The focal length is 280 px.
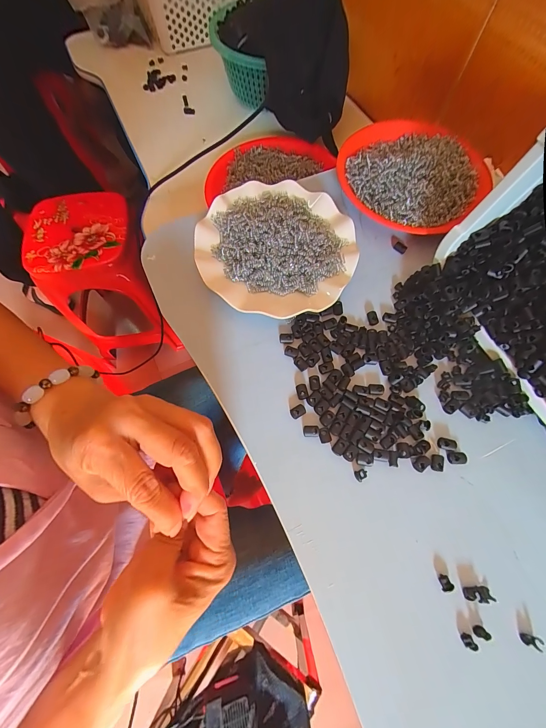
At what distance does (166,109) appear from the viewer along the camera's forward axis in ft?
1.783

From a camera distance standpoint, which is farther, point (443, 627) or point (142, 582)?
point (443, 627)

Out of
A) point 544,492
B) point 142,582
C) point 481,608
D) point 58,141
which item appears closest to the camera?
point 142,582

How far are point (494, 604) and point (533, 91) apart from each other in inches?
24.32

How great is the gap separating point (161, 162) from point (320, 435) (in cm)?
76.8

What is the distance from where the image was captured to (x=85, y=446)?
0.515 ft

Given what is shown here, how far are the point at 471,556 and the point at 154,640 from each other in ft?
0.830

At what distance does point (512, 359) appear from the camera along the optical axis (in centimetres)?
27.9

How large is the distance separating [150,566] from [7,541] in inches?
3.36

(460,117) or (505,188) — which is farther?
(460,117)

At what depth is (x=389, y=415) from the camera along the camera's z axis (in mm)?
281

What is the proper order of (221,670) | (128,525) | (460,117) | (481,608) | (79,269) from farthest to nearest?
(79,269), (221,670), (460,117), (128,525), (481,608)

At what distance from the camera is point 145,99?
1.793 ft

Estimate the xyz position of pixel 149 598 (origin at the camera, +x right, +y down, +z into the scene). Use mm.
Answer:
(-73, 139, 167)

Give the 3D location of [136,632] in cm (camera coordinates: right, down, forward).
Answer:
(-7.8, 15.4, 16.2)

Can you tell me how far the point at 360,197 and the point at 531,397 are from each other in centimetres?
29.1

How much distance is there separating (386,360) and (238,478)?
59.6 cm

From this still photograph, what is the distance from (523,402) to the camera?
27.7 centimetres

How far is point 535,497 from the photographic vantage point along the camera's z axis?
0.259m

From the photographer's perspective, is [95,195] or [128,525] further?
[95,195]

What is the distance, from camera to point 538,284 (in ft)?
0.877

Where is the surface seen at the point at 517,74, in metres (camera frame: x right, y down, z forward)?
(0.324, -0.385, 0.375)

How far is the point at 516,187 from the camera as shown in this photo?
24.6 centimetres
